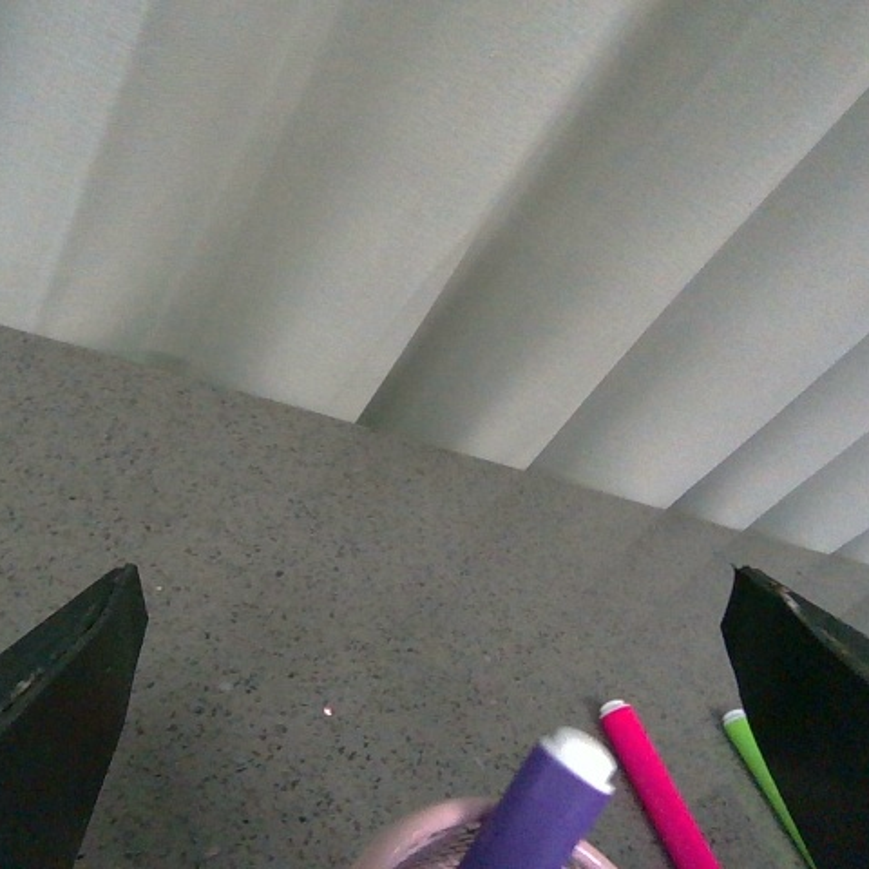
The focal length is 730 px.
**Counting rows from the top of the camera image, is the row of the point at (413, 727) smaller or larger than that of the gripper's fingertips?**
Larger.

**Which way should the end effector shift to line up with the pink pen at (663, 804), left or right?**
Right.

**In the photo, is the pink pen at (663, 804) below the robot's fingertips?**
Yes.

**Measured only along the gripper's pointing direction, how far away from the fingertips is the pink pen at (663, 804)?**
112 mm.

